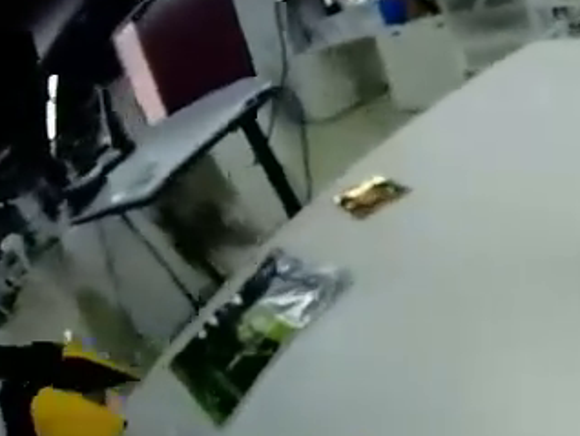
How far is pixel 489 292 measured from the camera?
0.704ft

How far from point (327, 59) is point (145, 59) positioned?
2893mm

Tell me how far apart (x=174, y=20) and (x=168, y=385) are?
517mm

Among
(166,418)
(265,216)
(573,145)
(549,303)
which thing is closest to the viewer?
(549,303)

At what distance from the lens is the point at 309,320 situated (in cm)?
28.1

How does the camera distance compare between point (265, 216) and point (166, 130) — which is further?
point (265, 216)

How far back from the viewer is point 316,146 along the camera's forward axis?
2.997 m

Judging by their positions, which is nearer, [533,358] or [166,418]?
[533,358]

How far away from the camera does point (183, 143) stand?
48.9 centimetres

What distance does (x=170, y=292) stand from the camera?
1.657m

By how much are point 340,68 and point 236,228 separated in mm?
2059

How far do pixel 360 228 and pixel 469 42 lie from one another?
173.4 cm

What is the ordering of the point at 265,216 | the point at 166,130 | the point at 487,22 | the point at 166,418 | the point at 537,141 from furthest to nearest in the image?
the point at 265,216, the point at 487,22, the point at 166,130, the point at 537,141, the point at 166,418

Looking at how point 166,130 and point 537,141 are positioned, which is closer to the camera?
point 537,141

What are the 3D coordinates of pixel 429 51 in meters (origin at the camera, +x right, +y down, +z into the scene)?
(0.829, -1.140, 2.304)

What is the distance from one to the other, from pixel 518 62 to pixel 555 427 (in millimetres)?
736

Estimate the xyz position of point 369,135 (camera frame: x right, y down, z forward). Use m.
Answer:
(0.538, -0.592, 2.694)

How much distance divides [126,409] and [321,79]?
10.923ft

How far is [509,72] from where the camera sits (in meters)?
0.599

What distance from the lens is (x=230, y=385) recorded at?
0.264 metres

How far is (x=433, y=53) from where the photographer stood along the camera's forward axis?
2.290 m

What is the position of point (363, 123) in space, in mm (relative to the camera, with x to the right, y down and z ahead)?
(555, -769, 3025)

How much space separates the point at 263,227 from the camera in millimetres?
2017
